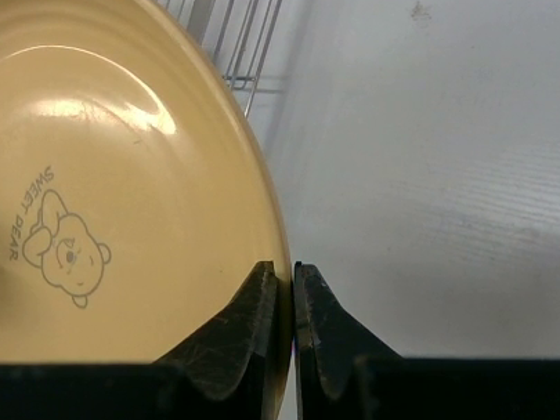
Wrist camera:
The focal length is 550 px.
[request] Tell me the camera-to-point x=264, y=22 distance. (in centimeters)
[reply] Around 50.2cm.
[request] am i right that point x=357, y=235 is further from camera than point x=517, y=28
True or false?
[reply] True.
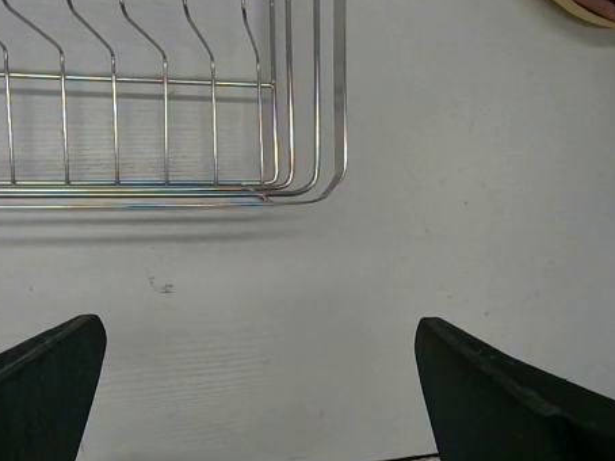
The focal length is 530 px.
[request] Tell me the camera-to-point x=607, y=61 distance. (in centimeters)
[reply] Around 44.9cm.
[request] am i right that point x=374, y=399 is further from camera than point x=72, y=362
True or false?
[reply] True.
